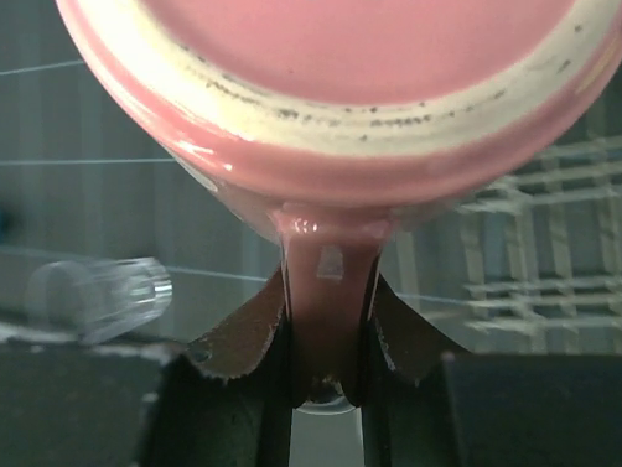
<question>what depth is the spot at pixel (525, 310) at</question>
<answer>About 32.8 cm</answer>
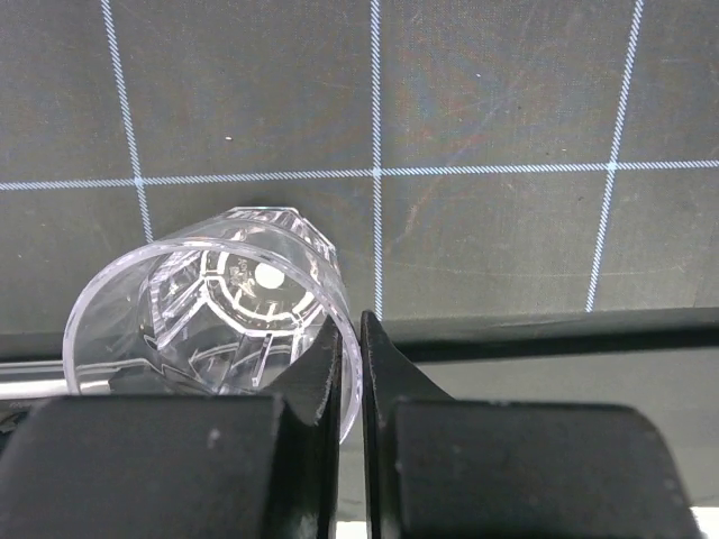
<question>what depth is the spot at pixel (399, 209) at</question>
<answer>About 19.7 cm</answer>
